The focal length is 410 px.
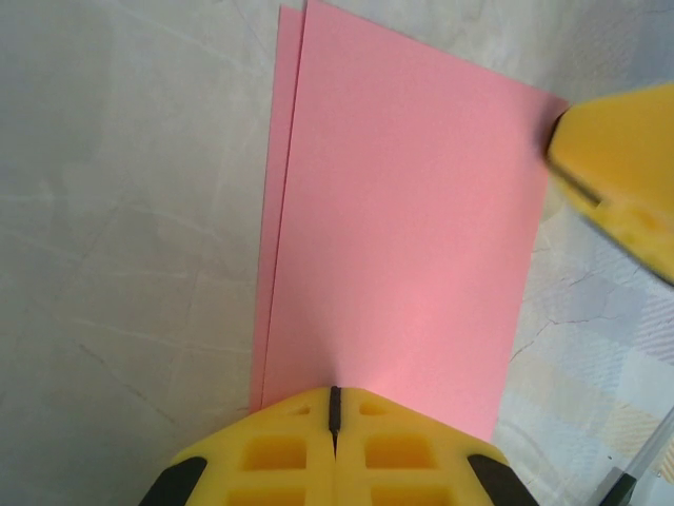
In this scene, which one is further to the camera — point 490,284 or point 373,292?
point 490,284

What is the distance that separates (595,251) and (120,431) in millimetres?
181

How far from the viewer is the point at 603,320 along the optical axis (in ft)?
0.681

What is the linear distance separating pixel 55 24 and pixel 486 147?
0.089 metres

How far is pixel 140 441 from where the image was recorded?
0.068m

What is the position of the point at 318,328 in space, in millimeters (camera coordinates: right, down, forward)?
(-3, 15, 85)

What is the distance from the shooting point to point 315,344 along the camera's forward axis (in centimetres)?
8.6

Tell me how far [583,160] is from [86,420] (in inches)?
4.65

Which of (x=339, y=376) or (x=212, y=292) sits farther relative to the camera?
(x=339, y=376)

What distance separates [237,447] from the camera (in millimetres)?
66

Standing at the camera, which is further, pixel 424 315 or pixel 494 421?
pixel 494 421

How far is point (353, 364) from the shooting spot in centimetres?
9.6

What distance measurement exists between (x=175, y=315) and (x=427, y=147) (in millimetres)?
61

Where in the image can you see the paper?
(400, 211)

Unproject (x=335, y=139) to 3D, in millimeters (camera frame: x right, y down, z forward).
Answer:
(1, -20, 74)

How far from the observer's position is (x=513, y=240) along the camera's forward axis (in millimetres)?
124

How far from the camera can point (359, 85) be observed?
7.3cm

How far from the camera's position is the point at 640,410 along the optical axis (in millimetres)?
354
